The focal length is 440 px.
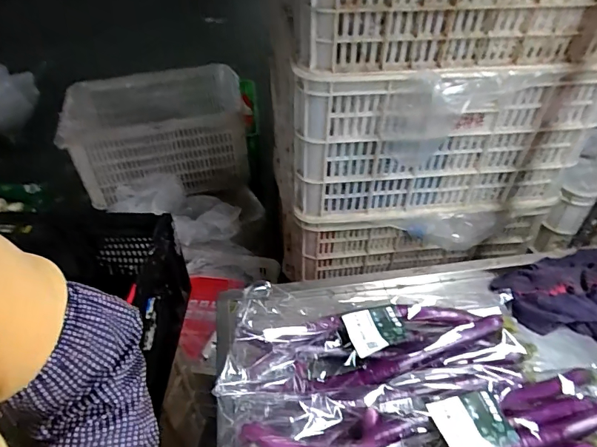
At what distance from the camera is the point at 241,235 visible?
1.623 metres

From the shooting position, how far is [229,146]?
1675 mm

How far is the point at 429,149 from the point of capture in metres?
0.822

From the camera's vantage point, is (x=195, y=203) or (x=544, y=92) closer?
(x=544, y=92)

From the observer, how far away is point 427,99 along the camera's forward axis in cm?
75.2

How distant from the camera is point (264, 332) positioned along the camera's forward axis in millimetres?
525

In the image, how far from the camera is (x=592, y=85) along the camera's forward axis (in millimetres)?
808

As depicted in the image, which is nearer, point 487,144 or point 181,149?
point 487,144

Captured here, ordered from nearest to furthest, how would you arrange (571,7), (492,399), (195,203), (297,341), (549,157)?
(492,399)
(297,341)
(571,7)
(549,157)
(195,203)

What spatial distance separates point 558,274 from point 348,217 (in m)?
0.415

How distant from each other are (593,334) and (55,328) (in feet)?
2.259

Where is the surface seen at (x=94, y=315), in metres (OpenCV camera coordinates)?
(-0.156, 0.070, 0.333)

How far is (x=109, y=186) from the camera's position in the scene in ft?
5.190

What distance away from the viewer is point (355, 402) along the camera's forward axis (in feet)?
1.701

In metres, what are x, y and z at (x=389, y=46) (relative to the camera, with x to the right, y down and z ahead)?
(0.149, -0.290, 0.715)

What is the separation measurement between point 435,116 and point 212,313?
870 mm

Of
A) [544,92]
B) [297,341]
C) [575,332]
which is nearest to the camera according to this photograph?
[297,341]

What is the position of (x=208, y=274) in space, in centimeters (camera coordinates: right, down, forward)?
(-29.6, 16.9, 143.5)

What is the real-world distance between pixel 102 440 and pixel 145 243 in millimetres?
569

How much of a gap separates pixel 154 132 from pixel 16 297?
4.326 feet

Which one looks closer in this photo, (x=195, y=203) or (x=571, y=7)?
(x=571, y=7)

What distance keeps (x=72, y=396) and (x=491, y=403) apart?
41.3 cm

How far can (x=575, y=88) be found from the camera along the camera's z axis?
0.806 meters
